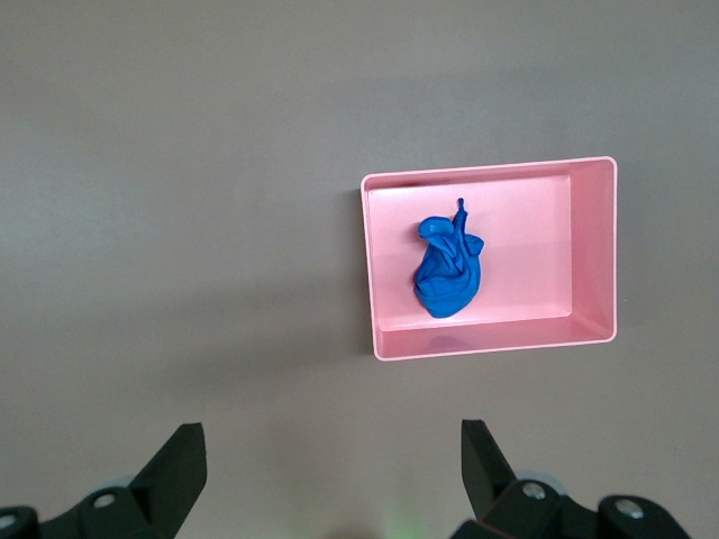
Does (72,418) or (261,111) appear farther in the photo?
(72,418)

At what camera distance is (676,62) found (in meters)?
0.614

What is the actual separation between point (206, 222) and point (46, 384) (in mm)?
366

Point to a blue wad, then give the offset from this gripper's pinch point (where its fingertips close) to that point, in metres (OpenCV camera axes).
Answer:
(451, 271), offset (0.134, -0.060, 0.438)

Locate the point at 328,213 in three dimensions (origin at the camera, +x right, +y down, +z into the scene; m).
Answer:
(-0.049, -0.084, 0.641)

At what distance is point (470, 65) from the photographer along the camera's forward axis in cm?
61.2

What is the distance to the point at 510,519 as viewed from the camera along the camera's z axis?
0.308 feet

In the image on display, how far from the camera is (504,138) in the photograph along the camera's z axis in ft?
2.059

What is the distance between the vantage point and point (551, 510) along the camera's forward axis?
3.86 inches

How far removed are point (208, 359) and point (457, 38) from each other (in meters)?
0.599

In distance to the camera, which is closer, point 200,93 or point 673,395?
point 200,93

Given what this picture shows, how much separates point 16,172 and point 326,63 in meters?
0.477

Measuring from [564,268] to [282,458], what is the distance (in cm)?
53.5

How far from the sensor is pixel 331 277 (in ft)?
2.152

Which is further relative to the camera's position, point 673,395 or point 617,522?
point 673,395

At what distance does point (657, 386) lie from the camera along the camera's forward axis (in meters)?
0.689

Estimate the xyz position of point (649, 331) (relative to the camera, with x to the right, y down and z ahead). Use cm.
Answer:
(45.1, 9.5, 67.5)

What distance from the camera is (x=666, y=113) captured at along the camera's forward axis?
62.5 centimetres

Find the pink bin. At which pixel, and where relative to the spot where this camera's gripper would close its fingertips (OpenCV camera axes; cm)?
[489,344], offset (18.6, 4.1, 43.6)
